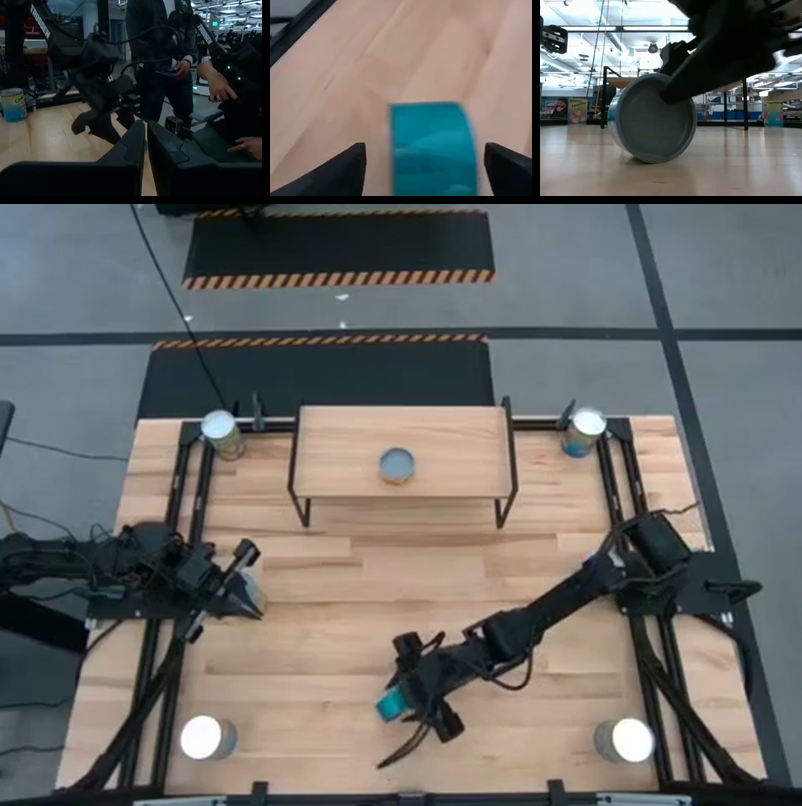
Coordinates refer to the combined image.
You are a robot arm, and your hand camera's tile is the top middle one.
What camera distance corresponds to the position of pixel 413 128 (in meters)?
0.090

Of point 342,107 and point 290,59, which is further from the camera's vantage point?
point 290,59

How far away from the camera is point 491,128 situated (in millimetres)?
161

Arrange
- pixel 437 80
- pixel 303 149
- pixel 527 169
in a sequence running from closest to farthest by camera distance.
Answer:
pixel 527 169 < pixel 303 149 < pixel 437 80

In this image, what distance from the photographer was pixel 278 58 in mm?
192

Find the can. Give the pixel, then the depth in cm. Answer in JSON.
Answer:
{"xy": [432, 163], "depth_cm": 8.5}

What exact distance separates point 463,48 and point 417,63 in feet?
0.138

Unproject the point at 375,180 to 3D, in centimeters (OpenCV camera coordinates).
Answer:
(-1.6, 5.0, 14.3)

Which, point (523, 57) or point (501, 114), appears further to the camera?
point (523, 57)

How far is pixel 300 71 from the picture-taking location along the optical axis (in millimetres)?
185

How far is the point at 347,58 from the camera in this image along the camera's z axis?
7.56 inches

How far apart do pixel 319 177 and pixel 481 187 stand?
0.346ft

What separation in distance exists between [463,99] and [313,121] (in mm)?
105

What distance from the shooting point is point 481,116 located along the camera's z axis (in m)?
0.166

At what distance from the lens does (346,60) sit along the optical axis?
19.1 centimetres

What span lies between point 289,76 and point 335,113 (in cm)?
5.0

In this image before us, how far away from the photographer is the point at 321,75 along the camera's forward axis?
7.23 inches

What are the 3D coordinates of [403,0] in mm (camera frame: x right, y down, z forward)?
(2, -91, 230)
